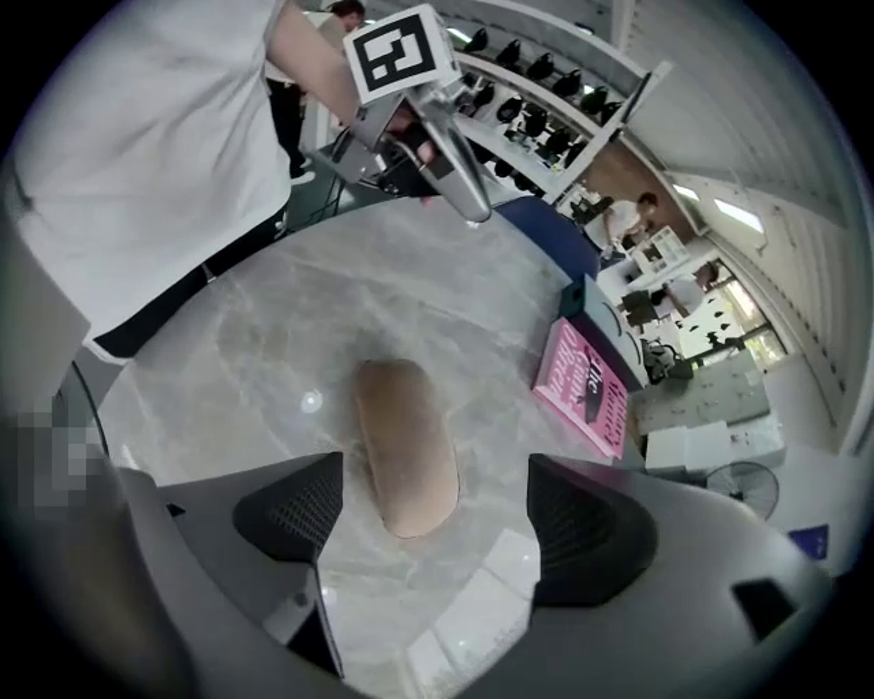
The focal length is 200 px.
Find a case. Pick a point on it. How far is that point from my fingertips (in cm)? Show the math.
Where the fingertips would meet: pixel (419, 451), depth ≈ 10.7 cm
Case: pixel (400, 444), depth ≈ 16.6 cm
Forward = object depth - fingertip depth = 16.6 - 10.7 = 5.9 cm
Right of the fingertips ≈ -2.0 cm
Down from the fingertips ≈ 2.3 cm
Distance = √(forward² + right² + down²) = √(5.9² + (-2.0)² + 2.3²) = 6.6 cm
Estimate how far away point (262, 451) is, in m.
0.153
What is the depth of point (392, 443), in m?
0.166
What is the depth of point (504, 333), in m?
0.313
